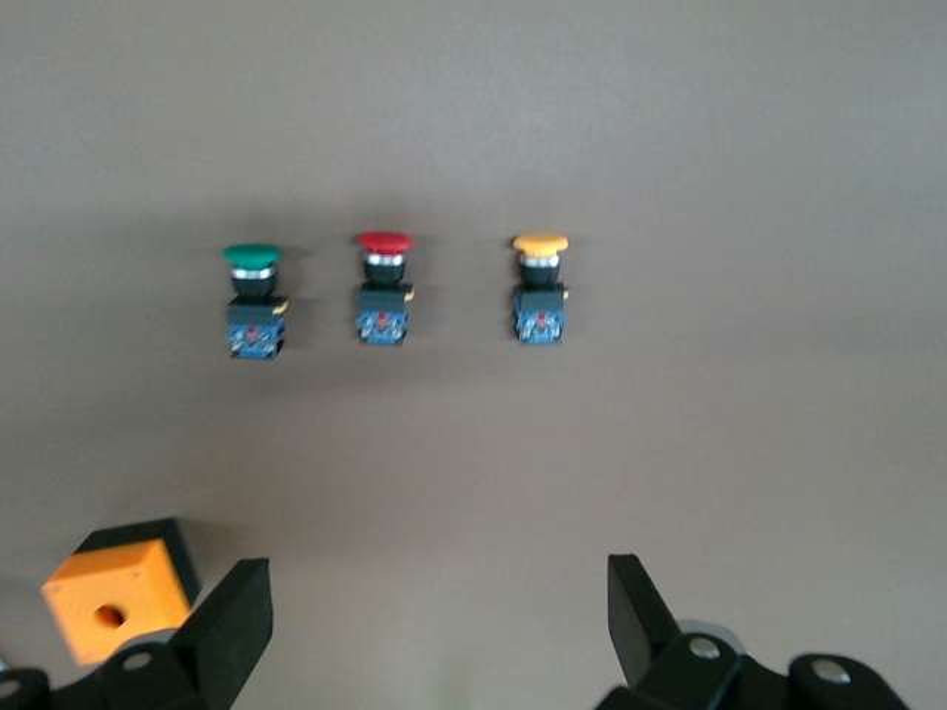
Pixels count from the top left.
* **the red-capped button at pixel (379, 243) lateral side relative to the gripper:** Left.
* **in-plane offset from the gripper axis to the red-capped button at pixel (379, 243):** Left by 2 in; up by 4 in.
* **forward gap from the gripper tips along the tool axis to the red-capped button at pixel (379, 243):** 10 in.
